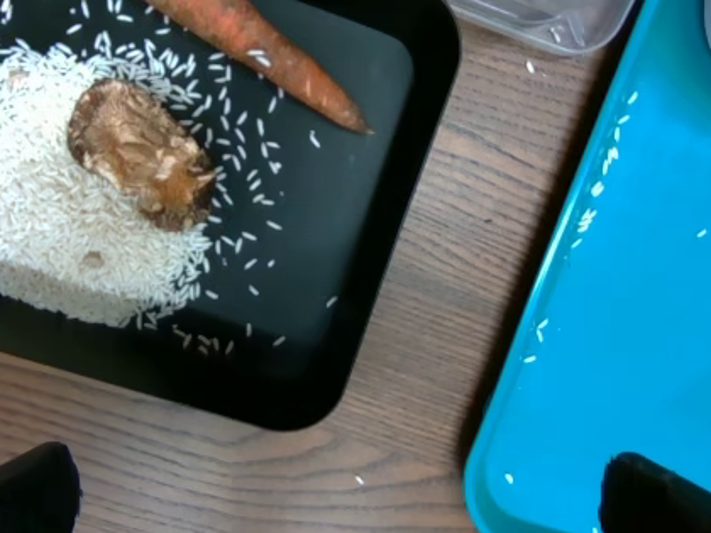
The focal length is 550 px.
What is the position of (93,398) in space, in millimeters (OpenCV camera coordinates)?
(-127, 64, 262)

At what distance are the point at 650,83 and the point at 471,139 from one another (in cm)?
8.8

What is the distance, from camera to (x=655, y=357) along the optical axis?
0.929 feet

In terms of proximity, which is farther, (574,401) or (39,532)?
(574,401)

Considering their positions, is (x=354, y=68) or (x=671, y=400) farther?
(x=671, y=400)

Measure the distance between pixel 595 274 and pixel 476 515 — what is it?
134 millimetres

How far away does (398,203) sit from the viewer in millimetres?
249

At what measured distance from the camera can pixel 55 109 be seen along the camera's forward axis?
23.8cm

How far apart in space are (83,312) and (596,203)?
0.249m

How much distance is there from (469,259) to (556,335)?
0.059m

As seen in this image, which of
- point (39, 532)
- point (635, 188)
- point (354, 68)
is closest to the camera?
point (39, 532)

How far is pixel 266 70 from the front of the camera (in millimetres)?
231

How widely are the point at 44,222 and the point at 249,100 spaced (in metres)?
0.108

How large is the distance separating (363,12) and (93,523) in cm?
27.8

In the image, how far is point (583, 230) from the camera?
0.269 m

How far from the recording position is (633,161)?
266 millimetres

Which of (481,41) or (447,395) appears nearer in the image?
(481,41)

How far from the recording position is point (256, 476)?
27.6 cm

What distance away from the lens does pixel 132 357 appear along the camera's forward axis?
0.254m

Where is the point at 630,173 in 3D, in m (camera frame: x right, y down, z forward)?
(0.132, -0.045, 0.267)

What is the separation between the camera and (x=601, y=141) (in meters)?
0.260

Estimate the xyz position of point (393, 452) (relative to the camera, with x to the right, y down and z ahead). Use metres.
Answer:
(0.019, 0.096, 0.281)

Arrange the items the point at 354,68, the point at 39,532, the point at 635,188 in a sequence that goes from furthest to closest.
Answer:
the point at 635,188, the point at 354,68, the point at 39,532
